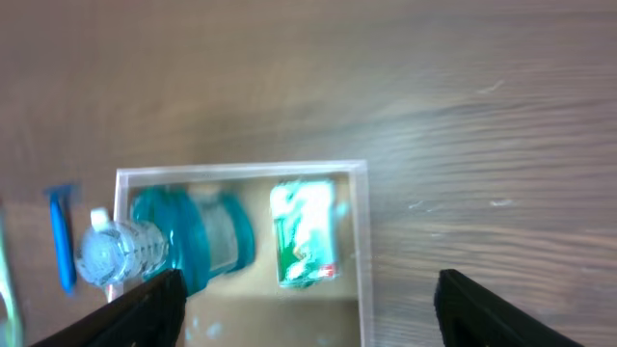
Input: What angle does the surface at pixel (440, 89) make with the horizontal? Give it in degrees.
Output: 0 degrees.
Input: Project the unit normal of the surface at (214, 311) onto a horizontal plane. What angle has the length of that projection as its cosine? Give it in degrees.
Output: 90 degrees.
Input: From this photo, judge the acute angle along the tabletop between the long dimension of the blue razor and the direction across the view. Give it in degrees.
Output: 68 degrees.
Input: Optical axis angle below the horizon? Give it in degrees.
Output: 79 degrees.
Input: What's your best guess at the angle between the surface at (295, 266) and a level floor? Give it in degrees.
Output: 4 degrees.
